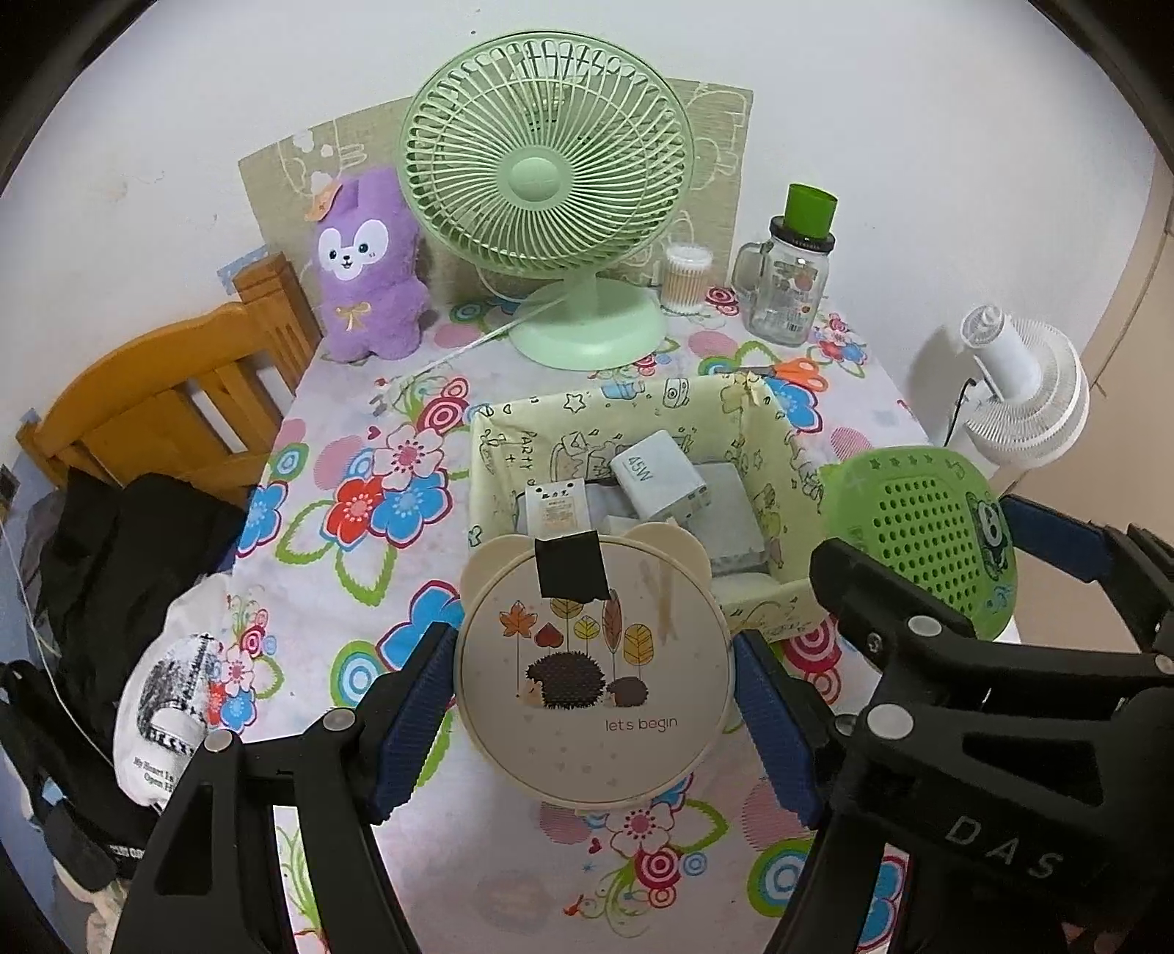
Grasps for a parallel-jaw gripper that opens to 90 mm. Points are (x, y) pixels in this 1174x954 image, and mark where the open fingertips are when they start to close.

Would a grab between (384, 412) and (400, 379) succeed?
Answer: No

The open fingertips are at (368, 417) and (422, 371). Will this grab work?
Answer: Yes

